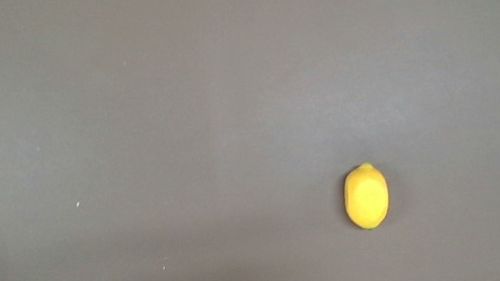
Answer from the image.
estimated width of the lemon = 5.8 cm.
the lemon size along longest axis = 9.1 cm.
